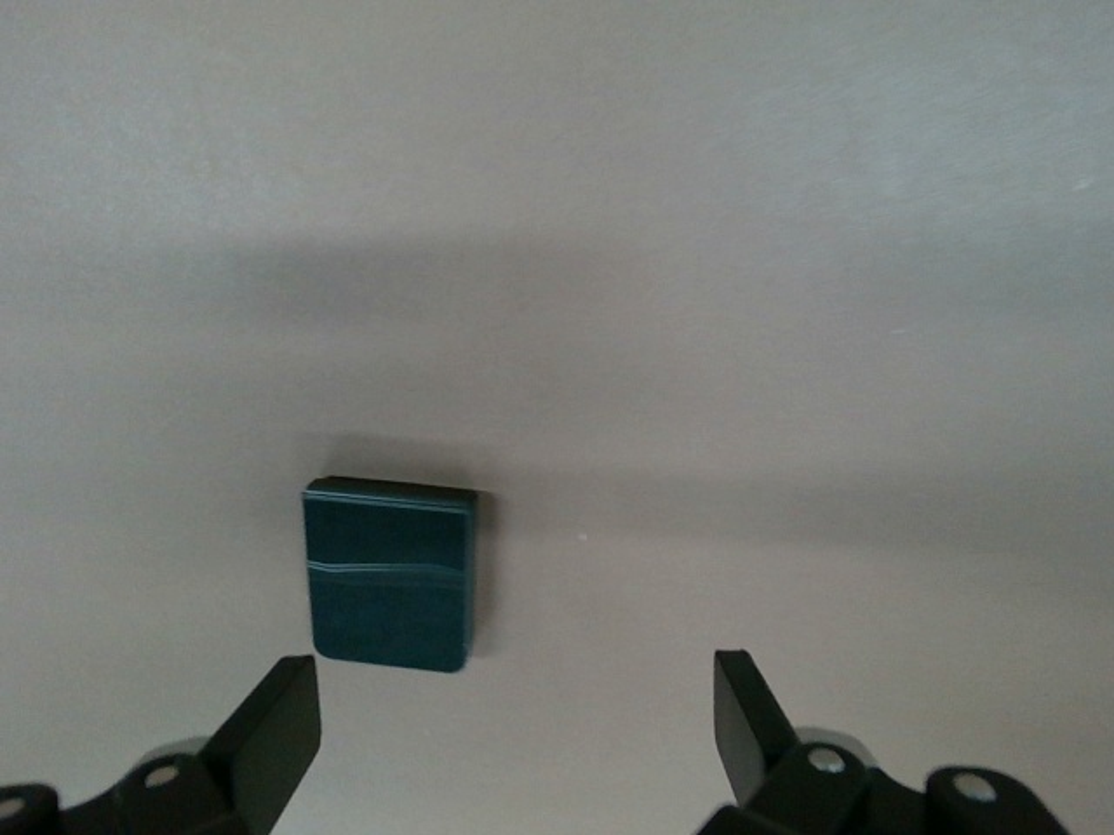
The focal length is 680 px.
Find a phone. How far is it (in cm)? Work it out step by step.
Pixel: (392, 576)
Endpoints: (307, 571), (474, 578)
Apparent size = sqrt((474 - 307)^2 + (578 - 571)^2) = 167 px
Actual size: about 7.4 cm
Depth = focal length * actual size / apparent size = 680 * 7.4 / 167 = 30.1 cm
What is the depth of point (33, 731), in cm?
36.1
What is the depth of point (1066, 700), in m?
0.294
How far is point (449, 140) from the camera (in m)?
0.249
